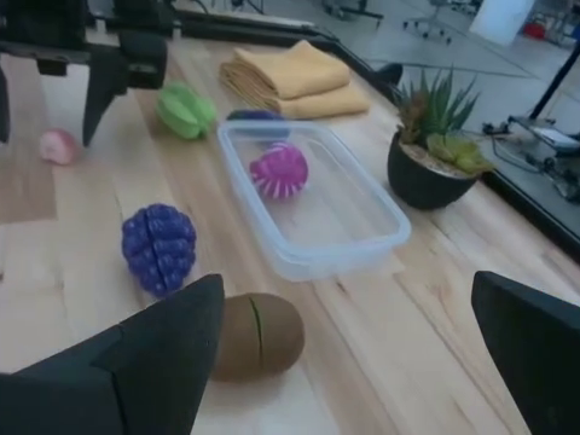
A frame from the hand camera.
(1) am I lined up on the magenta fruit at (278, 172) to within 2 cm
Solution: no
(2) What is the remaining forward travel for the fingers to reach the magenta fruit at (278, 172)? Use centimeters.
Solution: About 25.0 cm along the axis.
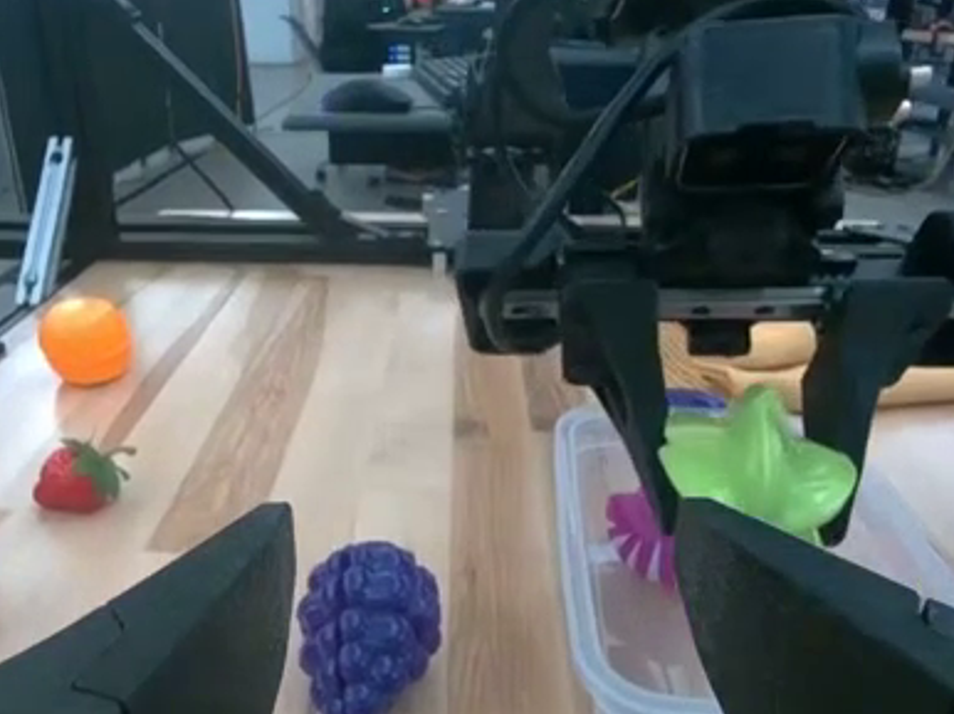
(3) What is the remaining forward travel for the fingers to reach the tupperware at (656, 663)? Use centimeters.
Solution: About 14.4 cm along the axis.
